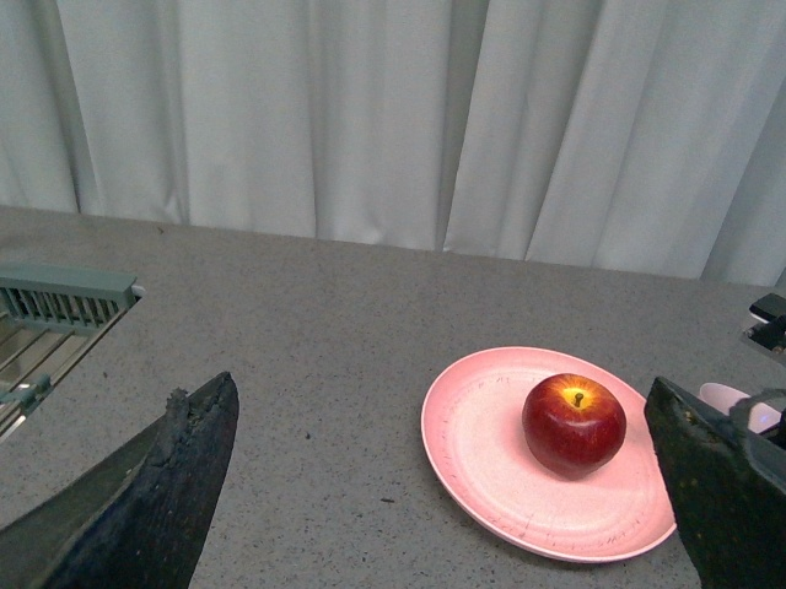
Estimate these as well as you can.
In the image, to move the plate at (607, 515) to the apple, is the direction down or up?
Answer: up
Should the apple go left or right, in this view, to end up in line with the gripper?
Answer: left
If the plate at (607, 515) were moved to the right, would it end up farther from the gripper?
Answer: yes
